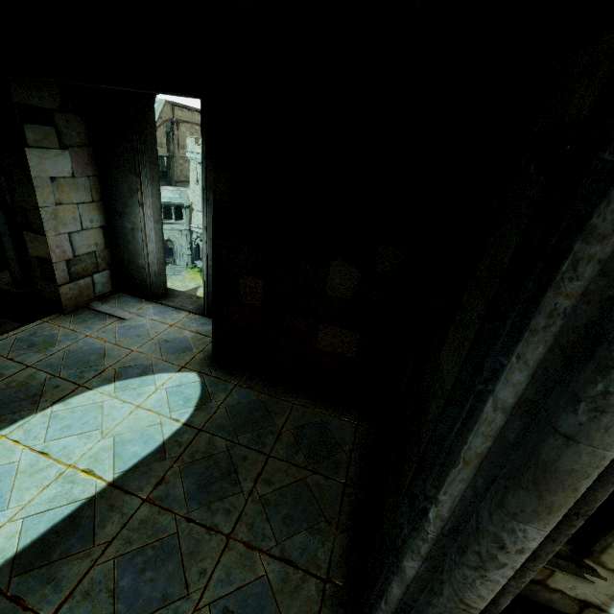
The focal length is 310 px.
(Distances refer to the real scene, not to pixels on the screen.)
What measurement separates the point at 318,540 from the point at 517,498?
2.68 meters

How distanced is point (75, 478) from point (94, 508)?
45 centimetres

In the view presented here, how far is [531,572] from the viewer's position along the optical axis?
1138mm

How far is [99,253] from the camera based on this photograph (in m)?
6.07

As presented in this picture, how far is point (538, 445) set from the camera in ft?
2.87

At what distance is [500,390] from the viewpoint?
35.7 inches

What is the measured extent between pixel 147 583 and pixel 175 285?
1589 inches

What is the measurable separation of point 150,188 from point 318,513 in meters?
5.83

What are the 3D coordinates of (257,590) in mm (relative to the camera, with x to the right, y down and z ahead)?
(-412, 2366, 2562)

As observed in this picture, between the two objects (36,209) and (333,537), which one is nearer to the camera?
(333,537)

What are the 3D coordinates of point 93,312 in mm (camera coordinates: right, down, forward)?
(-4131, 102, 5941)

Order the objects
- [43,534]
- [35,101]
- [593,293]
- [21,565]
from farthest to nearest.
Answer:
1. [35,101]
2. [43,534]
3. [21,565]
4. [593,293]

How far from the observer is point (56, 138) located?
15.9ft

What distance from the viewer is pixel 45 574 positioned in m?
2.47

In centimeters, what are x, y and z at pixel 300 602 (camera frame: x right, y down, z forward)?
(-5, 244, 253)

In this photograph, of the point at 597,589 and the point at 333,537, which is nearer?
the point at 597,589

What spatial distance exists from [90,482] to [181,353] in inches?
90.0

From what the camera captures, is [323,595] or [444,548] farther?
[323,595]

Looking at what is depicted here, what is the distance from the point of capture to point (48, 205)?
4965 millimetres

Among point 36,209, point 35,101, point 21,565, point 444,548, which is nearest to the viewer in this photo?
point 444,548

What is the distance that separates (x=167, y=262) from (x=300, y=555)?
46.3 meters

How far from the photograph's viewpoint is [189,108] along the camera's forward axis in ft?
138

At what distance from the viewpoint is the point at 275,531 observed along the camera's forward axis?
2.97 metres
